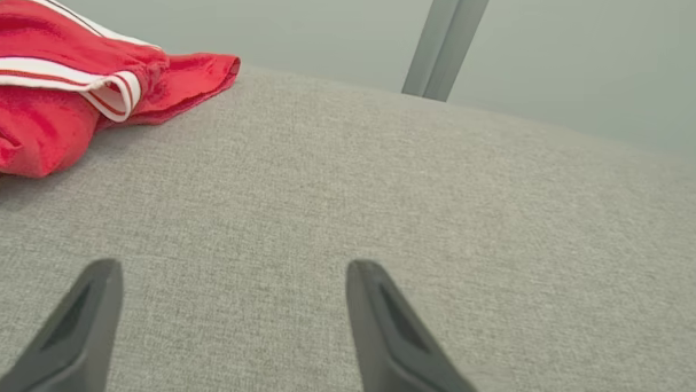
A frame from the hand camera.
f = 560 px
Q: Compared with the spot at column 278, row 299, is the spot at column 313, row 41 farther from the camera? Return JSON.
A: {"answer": true}
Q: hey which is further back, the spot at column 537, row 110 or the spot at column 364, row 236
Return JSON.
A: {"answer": "spot at column 537, row 110"}
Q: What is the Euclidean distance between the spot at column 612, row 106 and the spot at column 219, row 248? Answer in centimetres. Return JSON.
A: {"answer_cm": 77.5}
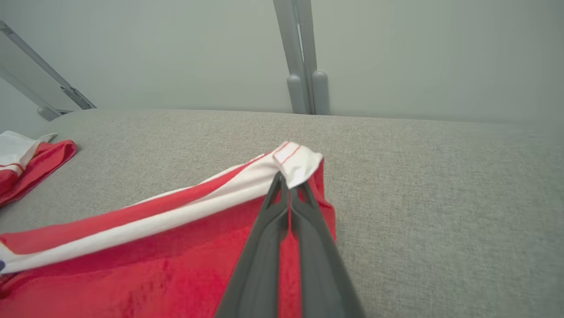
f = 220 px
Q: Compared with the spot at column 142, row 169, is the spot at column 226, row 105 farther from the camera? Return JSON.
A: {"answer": true}
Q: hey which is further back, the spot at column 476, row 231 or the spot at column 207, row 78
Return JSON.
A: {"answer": "spot at column 207, row 78"}
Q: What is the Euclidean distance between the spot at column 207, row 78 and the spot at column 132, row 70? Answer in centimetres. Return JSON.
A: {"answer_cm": 25.1}
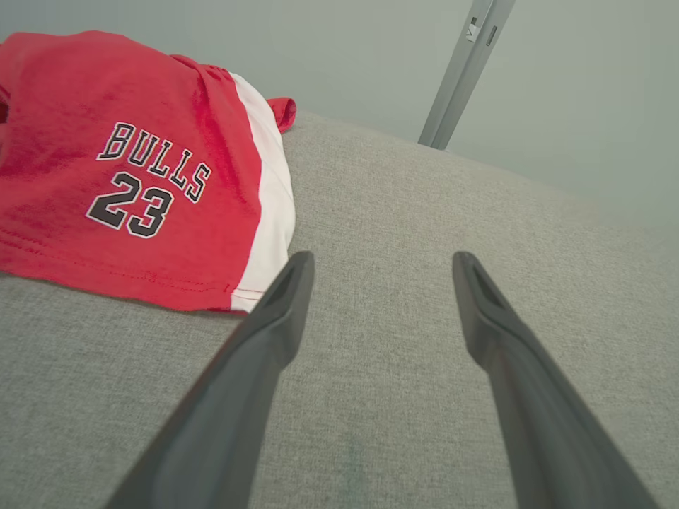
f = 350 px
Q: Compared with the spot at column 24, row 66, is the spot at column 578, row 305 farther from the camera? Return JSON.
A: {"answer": true}
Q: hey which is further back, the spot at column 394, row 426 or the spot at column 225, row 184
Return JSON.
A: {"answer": "spot at column 225, row 184"}
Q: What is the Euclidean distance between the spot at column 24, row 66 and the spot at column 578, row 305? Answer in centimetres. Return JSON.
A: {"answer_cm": 38.5}
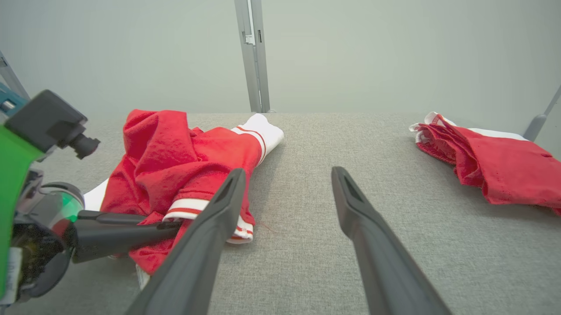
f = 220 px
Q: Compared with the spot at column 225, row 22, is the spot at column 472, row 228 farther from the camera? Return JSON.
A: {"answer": false}
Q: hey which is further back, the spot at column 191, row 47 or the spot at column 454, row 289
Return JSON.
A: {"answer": "spot at column 191, row 47"}
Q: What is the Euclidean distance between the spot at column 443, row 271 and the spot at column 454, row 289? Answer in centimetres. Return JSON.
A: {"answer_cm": 1.5}
